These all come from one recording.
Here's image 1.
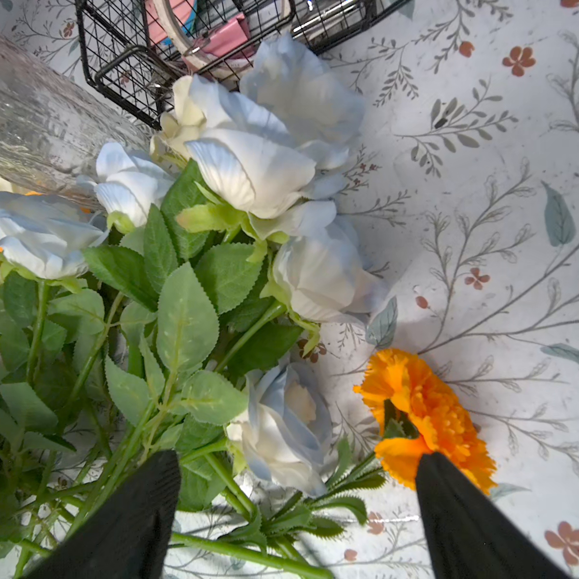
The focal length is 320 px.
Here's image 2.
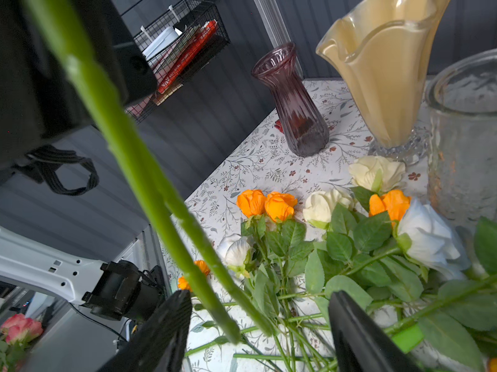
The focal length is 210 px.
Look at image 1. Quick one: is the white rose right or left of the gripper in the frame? left
